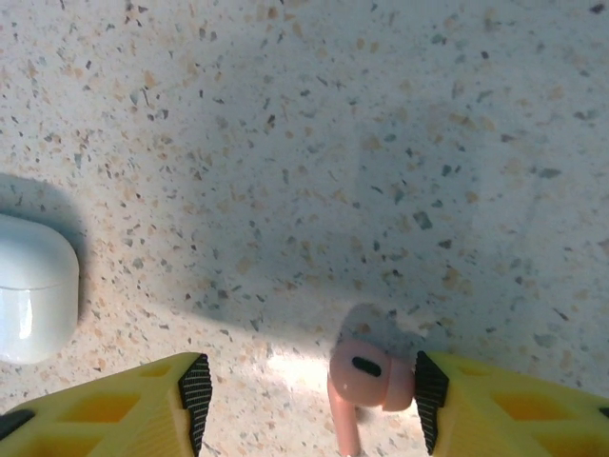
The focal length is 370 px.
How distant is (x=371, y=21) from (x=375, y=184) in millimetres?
37

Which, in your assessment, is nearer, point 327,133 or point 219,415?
point 327,133

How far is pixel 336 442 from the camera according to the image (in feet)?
0.353

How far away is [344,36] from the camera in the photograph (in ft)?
0.279

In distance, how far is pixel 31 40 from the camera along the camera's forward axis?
0.107 m

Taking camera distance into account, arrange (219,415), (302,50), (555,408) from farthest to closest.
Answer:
(219,415) > (302,50) > (555,408)

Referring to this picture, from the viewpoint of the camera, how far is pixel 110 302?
0.390 ft

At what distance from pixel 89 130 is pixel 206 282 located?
0.183 feet

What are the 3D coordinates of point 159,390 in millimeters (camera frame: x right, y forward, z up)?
(-27, 69, -30)

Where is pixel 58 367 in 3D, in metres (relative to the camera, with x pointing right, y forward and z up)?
(-0.088, 0.131, -0.048)

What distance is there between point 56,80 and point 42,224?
0.045 m

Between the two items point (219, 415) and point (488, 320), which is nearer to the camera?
point (488, 320)

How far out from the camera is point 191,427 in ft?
0.265

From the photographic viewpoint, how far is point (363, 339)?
0.325ft

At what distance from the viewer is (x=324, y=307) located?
10.0cm

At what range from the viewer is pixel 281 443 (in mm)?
113

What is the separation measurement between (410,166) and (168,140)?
2.55 inches
